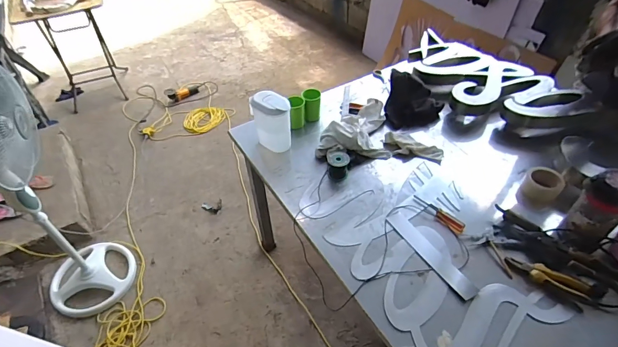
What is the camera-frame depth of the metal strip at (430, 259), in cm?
98.1
